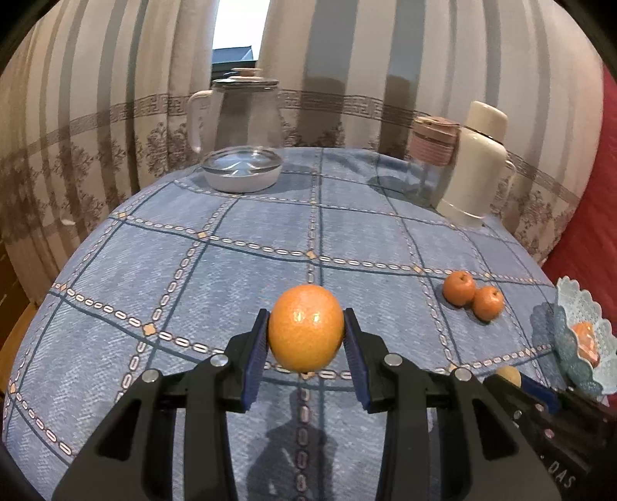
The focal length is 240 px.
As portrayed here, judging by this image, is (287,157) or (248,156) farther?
(287,157)

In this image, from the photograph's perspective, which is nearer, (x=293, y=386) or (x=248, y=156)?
(x=293, y=386)

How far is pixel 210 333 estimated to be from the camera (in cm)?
16.6

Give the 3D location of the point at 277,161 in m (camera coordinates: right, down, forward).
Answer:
(-0.051, -0.171, 0.412)

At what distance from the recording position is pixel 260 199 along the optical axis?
0.355 metres

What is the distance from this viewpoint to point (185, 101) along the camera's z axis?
0.425 m

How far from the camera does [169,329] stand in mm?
159

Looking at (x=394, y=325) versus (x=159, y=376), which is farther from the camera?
(x=394, y=325)

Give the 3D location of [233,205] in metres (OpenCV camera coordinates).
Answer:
(-0.105, -0.070, 0.327)

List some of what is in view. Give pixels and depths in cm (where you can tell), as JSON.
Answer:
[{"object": "pink lid", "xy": [432, 154], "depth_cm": 35.1}, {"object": "cream thermos", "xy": [478, 162], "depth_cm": 31.8}, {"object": "lidded white dish", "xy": [242, 168], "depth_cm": 37.5}, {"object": "blue checked tablecloth", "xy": [231, 278], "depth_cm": 21.6}, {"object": "glass kettle", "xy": [239, 112]}]

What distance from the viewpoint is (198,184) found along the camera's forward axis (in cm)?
37.4

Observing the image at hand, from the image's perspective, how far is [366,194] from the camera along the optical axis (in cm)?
41.2

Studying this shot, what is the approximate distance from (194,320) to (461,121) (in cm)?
68.3

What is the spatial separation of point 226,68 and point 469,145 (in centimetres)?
66.4

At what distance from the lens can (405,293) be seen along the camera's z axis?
0.227 m

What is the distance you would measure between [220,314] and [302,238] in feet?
0.445

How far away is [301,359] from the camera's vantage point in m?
0.096

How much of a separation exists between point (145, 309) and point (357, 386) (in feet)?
0.588
